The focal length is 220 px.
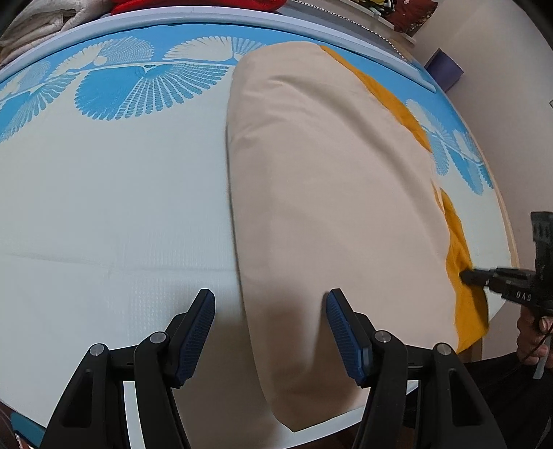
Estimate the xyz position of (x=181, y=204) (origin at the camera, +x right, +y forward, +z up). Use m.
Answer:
(-0.090, 0.199, 0.019)

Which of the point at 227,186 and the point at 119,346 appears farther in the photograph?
the point at 227,186

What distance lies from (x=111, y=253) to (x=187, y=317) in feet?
0.441

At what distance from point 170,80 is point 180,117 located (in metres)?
0.108

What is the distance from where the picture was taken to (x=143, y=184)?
192 mm

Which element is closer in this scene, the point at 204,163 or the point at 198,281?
the point at 198,281

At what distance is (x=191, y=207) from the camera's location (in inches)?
7.97

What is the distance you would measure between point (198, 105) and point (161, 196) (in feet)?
0.484

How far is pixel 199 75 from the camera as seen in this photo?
0.288m

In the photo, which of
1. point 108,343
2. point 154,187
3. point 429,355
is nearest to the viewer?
point 429,355

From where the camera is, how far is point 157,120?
229 millimetres

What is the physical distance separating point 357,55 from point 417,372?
0.821 meters

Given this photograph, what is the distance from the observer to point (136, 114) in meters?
0.226

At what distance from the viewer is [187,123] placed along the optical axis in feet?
0.779

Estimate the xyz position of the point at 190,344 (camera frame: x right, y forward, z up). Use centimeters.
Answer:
(-3.5, 7.6, -4.8)

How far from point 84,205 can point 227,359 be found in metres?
0.209

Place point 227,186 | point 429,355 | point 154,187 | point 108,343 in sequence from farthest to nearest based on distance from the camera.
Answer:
point 227,186
point 154,187
point 108,343
point 429,355

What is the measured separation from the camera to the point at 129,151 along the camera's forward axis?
8.06 inches

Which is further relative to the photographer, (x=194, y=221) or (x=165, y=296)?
(x=194, y=221)

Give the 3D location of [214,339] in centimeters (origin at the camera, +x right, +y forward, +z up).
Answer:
(-5.2, 16.7, -9.7)

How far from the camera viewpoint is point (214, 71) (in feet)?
0.987

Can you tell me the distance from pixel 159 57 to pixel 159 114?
0.610ft

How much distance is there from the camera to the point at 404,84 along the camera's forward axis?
58.5 centimetres
